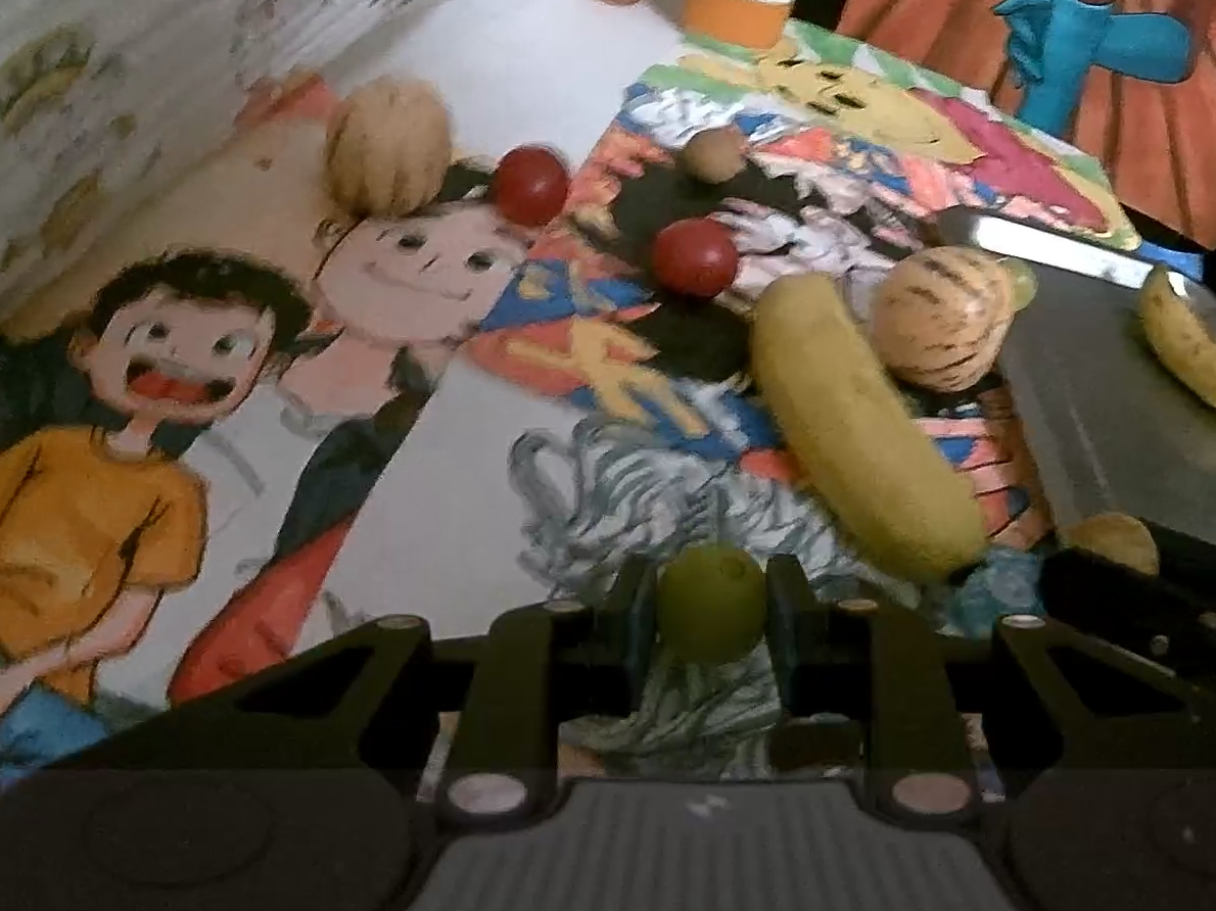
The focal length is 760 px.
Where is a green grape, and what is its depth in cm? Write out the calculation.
Position in the image: (710, 603)
Endpoints: (711, 543), (711, 665)
Apparent span = 665 - 543 = 122 px
Physical span ≈ 2.4 cm
Depth = focal length · physical span / apparent span = 760 · 2.4 / 122 = 15.0 cm
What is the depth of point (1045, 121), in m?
0.83
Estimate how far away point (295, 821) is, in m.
0.05
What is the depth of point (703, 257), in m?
0.27
